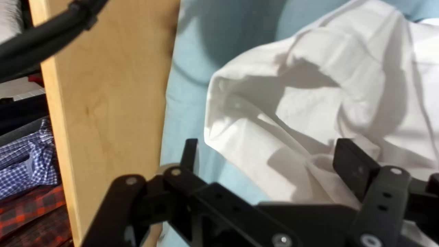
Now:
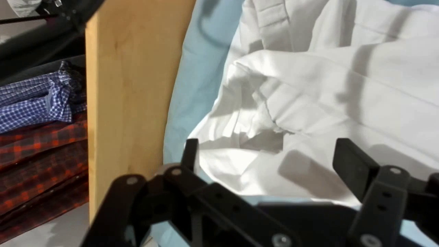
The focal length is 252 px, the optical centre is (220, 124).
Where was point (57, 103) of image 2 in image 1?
[40, 167]
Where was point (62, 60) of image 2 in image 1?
[42, 119]
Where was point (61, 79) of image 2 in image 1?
[42, 139]
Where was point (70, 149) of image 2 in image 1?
[58, 213]
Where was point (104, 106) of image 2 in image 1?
[83, 179]
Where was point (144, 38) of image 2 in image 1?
[121, 95]
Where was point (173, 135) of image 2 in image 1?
hidden
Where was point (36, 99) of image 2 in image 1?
[16, 165]
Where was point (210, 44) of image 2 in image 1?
[196, 89]
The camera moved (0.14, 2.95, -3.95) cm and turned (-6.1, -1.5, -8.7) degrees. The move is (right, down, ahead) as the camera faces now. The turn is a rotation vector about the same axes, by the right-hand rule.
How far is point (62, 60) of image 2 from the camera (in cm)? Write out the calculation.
Same point in image 1: (42, 119)
Lens distortion: small
With the camera's turn undone = (42, 119) rotated by (6.1, 1.5, 8.7) degrees = (54, 66)
Disparity in x = 54 - 62 = -8 px, too small to triangulate
Depth ≈ 85.2 cm
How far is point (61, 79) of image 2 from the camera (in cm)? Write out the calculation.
Same point in image 1: (42, 139)
Lens distortion: small
With the camera's turn undone = (42, 139) rotated by (6.1, 1.5, 8.7) degrees = (53, 86)
Disparity in x = 53 - 61 = -8 px, too small to triangulate
Depth ≈ 78.6 cm
